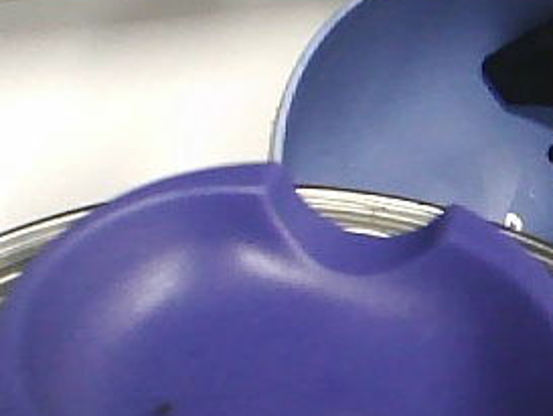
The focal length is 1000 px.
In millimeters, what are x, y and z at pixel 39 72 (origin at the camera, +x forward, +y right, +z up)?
(471, -112, 64)

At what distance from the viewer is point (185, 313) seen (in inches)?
4.76

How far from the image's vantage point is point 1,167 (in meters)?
0.479

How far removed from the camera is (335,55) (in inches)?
13.13

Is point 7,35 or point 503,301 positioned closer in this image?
point 503,301

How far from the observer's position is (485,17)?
34.8 centimetres

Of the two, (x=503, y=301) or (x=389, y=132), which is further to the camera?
(x=389, y=132)

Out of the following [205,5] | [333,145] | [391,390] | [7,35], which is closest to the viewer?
[391,390]

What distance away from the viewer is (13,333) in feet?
0.349

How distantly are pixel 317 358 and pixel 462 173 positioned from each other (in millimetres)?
268

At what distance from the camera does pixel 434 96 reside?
36.8 centimetres

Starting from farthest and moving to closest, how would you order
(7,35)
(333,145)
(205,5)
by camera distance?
(205,5) > (7,35) > (333,145)

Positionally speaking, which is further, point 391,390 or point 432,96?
point 432,96

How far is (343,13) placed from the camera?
31.7cm

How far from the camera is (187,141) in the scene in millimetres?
518

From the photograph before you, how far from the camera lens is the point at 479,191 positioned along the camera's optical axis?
37.6cm

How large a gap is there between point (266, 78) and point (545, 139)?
0.193 meters

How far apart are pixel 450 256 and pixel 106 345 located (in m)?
0.042

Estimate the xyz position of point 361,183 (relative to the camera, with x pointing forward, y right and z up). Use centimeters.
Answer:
(36.9, 3.1, 0.9)

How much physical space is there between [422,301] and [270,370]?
0.020 metres

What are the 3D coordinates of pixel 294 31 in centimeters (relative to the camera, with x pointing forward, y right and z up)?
(52.4, 1.0, 9.4)

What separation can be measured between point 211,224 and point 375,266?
0.021 meters
